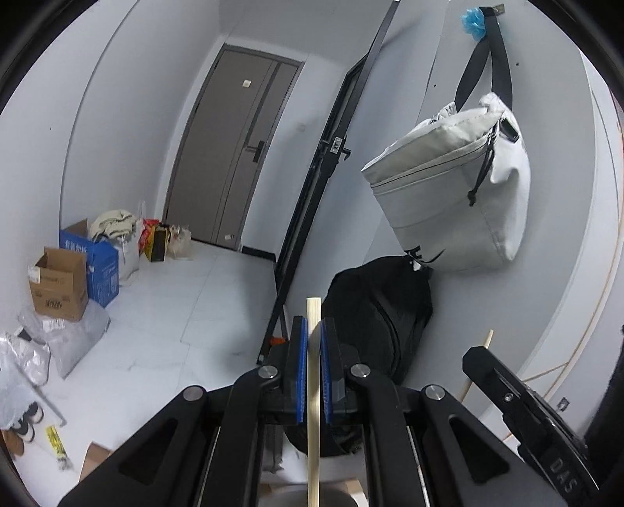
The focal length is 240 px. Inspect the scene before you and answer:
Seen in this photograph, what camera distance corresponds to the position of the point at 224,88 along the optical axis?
5.521 feet

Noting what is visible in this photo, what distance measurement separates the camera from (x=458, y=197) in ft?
0.743

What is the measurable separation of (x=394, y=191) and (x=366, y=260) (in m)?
0.440

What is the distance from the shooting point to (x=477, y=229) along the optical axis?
9.53 inches

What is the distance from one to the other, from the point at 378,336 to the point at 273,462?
626mm

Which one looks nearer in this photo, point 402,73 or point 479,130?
point 479,130

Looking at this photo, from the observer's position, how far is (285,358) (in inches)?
3.28

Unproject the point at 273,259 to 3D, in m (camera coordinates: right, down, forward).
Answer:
(-0.374, -0.071, 2.376)

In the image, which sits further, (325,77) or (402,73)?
(325,77)

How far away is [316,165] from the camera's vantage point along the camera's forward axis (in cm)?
187.6

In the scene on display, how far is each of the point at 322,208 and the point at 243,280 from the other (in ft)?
2.985

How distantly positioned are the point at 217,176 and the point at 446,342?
7.327ft

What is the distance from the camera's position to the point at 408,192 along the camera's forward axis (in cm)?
24.7

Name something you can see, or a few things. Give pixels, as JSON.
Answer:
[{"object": "chopstick", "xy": [313, 390]}]

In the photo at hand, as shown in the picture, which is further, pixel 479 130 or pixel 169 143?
pixel 169 143

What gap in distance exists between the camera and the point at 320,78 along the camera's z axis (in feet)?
5.875

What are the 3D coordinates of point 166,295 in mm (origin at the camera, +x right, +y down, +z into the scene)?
(-854, 169, 1228)

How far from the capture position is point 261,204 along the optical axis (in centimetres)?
220.6
